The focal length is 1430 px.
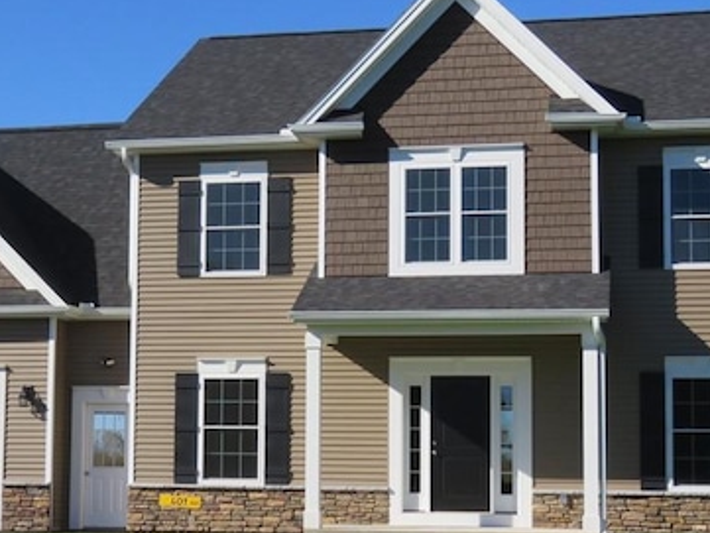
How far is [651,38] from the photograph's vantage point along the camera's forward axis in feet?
74.0

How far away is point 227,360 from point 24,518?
380cm

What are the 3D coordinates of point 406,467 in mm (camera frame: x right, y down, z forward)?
(726, 2846, 20239)

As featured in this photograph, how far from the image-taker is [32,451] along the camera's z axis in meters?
20.8

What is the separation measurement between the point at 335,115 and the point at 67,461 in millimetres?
6646

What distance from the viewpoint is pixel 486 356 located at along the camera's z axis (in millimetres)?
20210

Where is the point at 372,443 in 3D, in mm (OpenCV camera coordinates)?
(254, 2521, 20297)

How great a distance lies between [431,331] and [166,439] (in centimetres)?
443

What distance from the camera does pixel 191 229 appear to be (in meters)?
21.1

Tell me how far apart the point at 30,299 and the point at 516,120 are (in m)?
7.48

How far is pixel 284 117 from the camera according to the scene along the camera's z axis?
69.4 ft

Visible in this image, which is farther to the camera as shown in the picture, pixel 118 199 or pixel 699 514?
pixel 118 199

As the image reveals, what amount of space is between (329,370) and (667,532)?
17.0ft

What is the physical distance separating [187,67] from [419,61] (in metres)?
4.56

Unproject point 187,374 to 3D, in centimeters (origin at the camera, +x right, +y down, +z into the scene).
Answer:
(-246, 159, 2090)

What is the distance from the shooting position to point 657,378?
20252mm

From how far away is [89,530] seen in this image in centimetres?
2133

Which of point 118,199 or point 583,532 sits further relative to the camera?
point 118,199

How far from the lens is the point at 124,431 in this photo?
849 inches

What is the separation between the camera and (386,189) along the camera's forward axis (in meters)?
20.2

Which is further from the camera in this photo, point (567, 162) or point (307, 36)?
point (307, 36)
